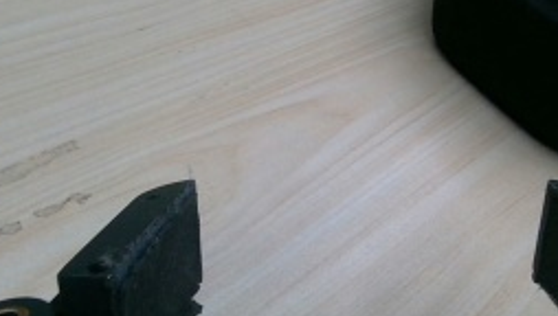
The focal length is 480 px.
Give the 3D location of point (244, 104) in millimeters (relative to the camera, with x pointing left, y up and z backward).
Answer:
(14, 24, -219)

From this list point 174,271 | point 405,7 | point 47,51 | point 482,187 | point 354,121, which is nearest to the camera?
point 174,271

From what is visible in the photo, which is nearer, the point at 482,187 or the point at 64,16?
the point at 482,187

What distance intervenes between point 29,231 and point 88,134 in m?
0.05

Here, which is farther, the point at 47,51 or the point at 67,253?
the point at 47,51

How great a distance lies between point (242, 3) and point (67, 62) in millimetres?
97

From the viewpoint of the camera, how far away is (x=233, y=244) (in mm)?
170

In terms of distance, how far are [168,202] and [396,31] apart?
8.35 inches

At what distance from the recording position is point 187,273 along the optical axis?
9.1 cm

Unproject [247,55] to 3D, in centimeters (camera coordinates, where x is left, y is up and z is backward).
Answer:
(1.5, 5.0, -24.2)

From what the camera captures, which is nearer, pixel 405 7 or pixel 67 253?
pixel 67 253

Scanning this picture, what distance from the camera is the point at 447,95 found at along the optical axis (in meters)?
0.23

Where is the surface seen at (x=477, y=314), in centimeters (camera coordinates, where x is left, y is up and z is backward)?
(-6.8, -5.3, -15.3)

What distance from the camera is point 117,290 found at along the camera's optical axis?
0.07m

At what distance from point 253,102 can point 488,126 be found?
110mm

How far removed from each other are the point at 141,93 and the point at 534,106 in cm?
17.6

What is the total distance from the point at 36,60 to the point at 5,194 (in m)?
0.08

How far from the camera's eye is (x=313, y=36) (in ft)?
0.84

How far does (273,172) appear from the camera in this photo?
0.19 metres

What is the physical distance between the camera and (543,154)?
20.6 cm

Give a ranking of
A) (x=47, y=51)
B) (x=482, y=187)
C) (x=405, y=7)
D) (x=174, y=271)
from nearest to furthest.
(x=174, y=271), (x=482, y=187), (x=47, y=51), (x=405, y=7)

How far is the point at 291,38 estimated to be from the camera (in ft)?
0.83

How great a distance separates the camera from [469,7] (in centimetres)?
21.8
